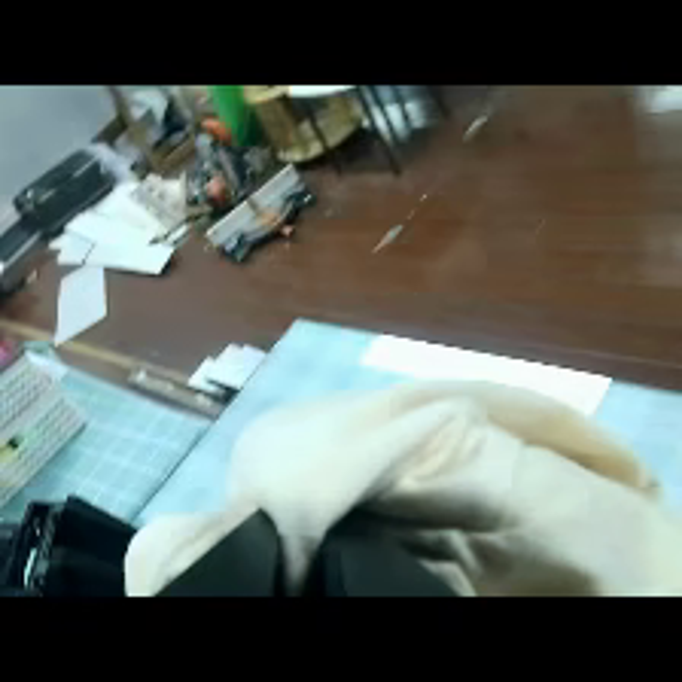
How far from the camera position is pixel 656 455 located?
2.020 feet

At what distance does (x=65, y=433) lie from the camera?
3.487 feet

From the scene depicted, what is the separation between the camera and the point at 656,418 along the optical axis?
639mm

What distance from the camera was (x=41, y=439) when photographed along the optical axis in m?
1.04

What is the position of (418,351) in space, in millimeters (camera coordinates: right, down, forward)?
(149, -33, 849)

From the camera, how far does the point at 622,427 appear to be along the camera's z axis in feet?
2.13

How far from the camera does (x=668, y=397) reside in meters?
0.65

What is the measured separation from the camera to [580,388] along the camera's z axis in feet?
2.29

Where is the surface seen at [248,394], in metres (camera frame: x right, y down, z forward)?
(-0.065, 0.021, 0.948)

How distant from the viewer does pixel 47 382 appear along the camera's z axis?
40.42 inches

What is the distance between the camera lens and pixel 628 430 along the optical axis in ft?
2.12
